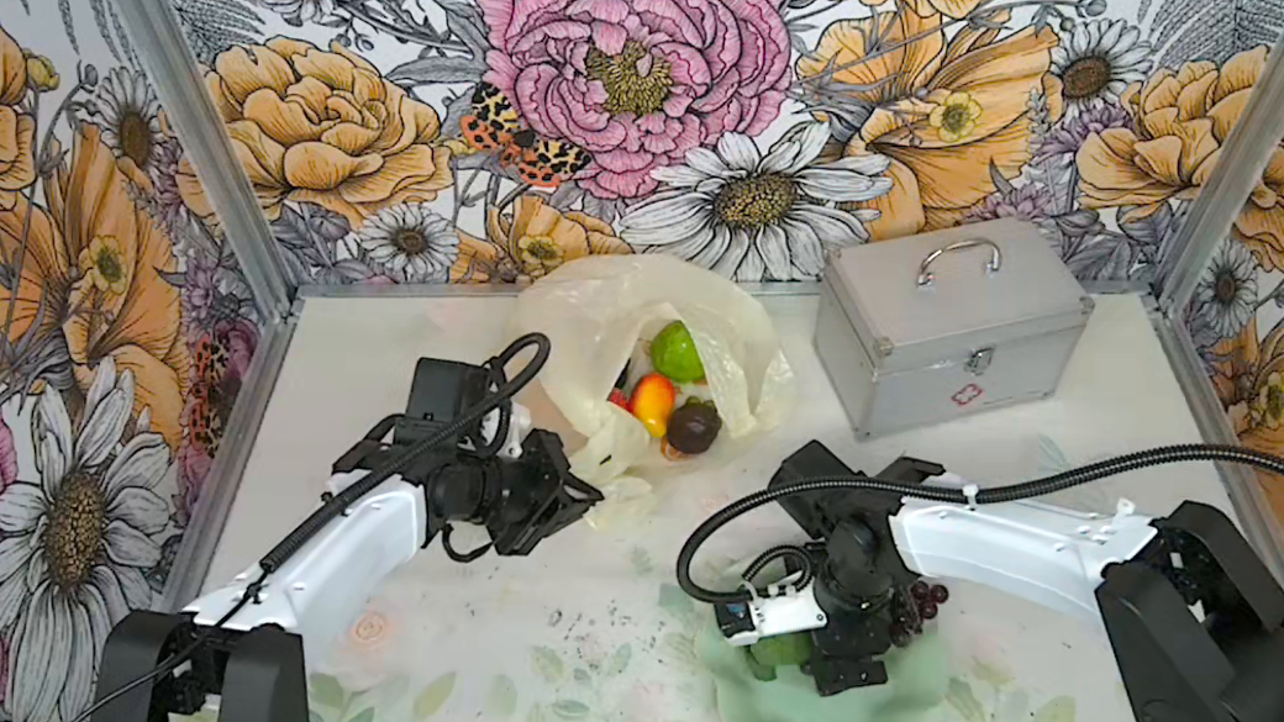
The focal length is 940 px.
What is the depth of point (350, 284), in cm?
129.7
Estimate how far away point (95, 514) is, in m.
0.897
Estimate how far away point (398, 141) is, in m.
1.117
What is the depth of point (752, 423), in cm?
98.7
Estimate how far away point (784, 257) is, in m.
1.260
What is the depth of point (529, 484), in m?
0.794
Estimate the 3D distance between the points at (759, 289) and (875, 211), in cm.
19.5
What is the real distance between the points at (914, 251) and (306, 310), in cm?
77.8
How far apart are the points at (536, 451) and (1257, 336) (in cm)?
87.0
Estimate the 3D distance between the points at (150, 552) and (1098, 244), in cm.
120.3
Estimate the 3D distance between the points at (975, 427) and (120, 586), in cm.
93.6
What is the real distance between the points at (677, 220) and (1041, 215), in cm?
47.1
